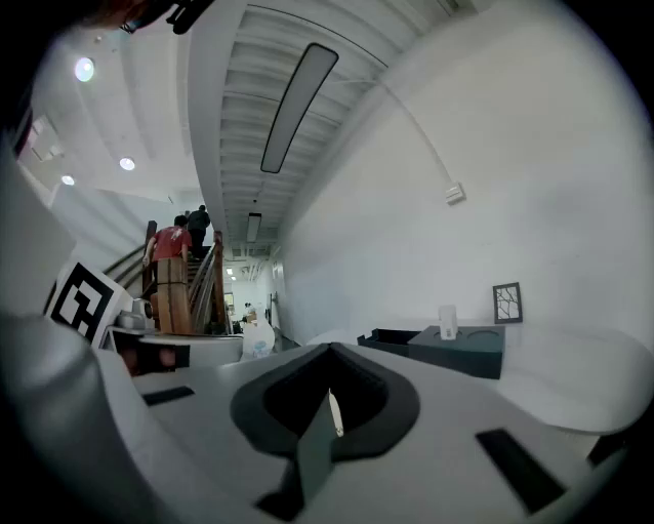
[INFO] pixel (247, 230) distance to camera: 2.48 m
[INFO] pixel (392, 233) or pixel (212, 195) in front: pixel (392, 233)
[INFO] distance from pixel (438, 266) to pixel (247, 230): 2.70 m
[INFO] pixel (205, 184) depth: 1.45 m
